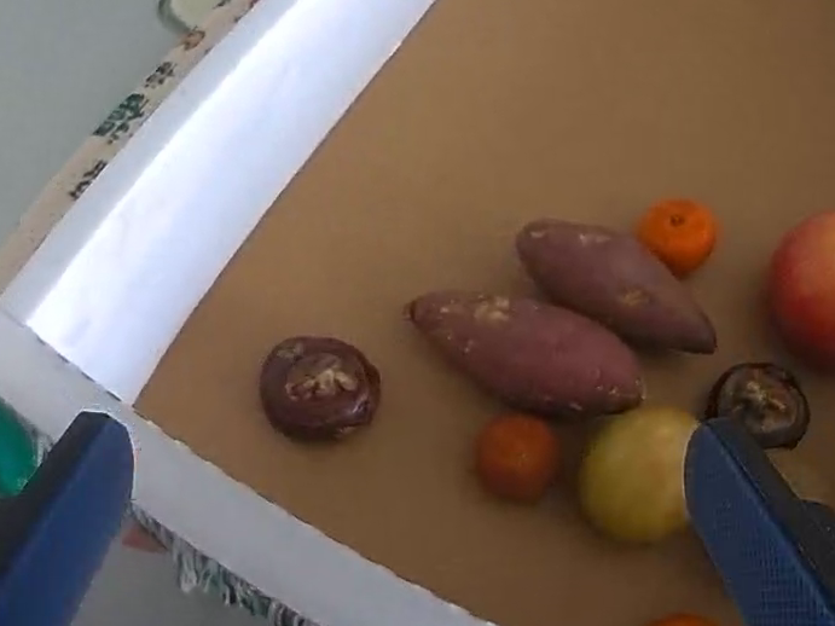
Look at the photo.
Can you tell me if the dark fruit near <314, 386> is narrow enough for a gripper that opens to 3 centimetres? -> no
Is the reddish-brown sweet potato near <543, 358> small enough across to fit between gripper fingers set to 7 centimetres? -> yes
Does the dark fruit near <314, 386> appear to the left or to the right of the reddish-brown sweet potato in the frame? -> left
